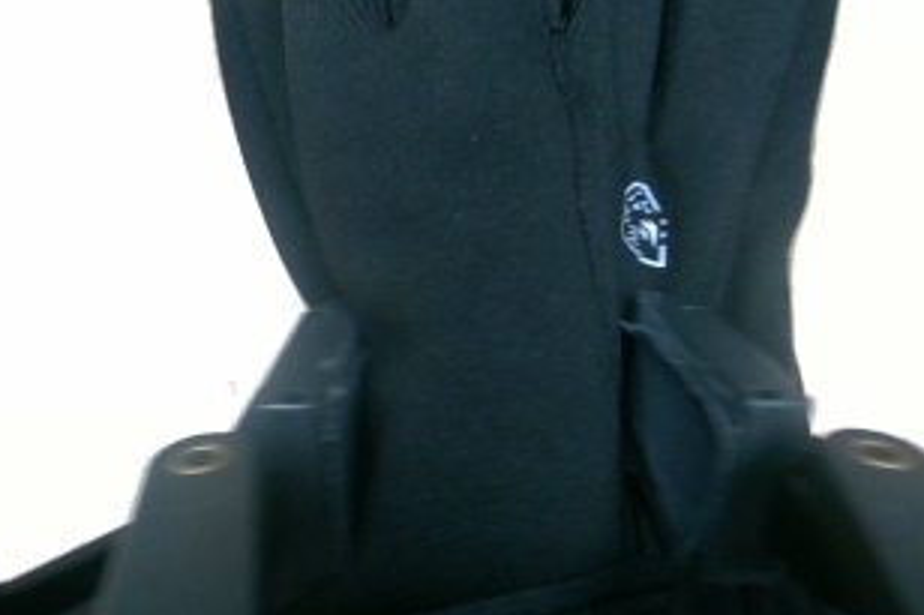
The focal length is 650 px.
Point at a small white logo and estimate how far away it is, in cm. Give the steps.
Pixel: (643, 226)
Edges: (645, 181), (645, 262)
Size in pixels = 262 - 181 = 81 px
Real size: about 1.4 cm
Depth = focal length * real size / size in pixels = 650 * 1.4 / 81 = 11.2 cm
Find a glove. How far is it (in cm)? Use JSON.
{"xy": [496, 298], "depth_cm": 9.8}
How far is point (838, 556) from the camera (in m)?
0.06
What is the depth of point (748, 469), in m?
0.08
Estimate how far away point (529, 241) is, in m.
0.10
